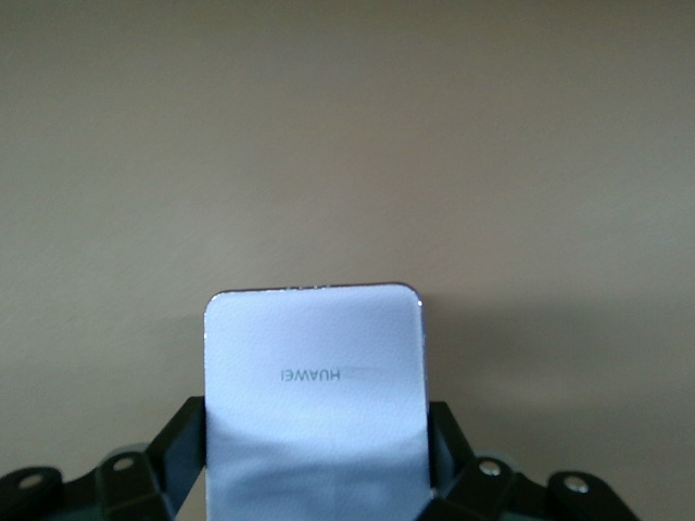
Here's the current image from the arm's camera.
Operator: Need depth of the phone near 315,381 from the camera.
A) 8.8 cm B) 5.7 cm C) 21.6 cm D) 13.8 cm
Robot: D
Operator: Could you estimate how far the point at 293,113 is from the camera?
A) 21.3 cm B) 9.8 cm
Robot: A
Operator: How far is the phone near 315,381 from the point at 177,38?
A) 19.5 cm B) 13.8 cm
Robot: A
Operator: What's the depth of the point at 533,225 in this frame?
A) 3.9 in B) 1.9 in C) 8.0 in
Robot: C
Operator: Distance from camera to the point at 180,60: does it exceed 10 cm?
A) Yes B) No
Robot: A
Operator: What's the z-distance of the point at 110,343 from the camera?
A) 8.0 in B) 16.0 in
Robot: A
